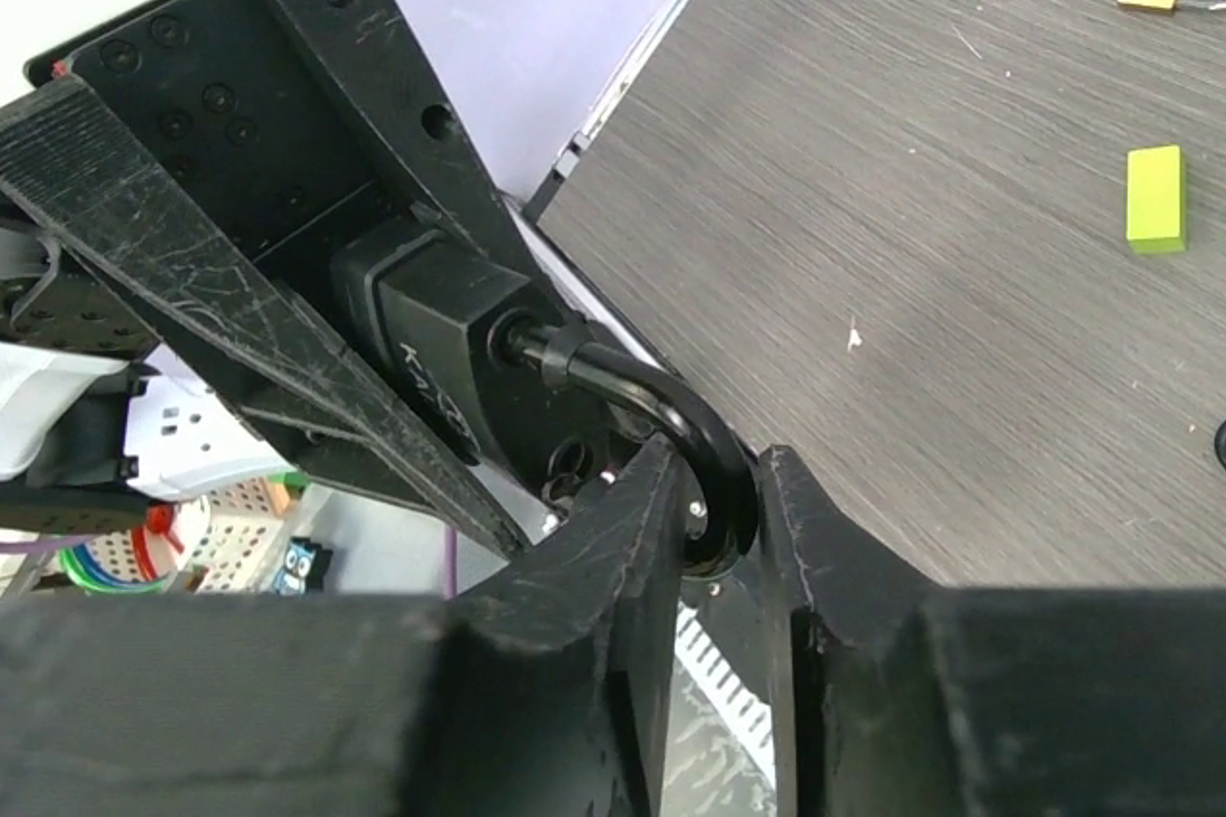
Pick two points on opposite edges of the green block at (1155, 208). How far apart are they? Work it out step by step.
True size: about 5.5 cm
Endpoints: (1155, 147), (1155, 253)
Apparent size = 253 - 147 = 106 px
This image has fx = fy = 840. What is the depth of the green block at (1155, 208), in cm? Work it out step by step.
Distance from the camera = focal length * true size / apparent size = 840 * 5.5 / 106 = 43.6 cm
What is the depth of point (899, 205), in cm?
53.3
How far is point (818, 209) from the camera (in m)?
0.567
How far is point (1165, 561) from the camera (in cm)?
40.5
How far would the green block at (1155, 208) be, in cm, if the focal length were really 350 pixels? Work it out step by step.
Distance from the camera = focal length * true size / apparent size = 350 * 5.5 / 106 = 18.2 cm
